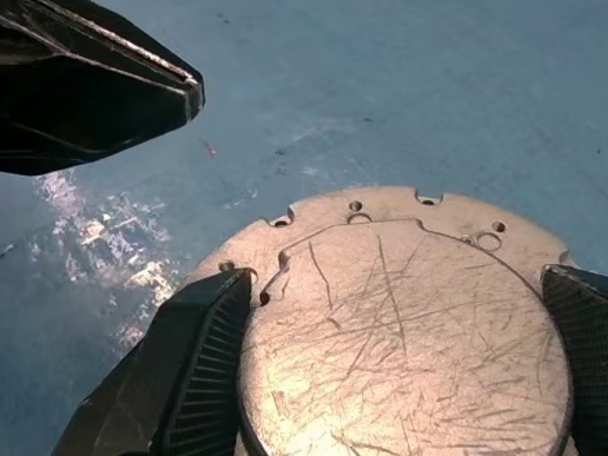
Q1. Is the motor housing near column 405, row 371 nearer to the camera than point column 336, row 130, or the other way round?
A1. motor housing near column 405, row 371

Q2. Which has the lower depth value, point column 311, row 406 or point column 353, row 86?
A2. point column 311, row 406

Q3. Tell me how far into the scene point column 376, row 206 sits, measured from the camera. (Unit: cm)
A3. 11.9

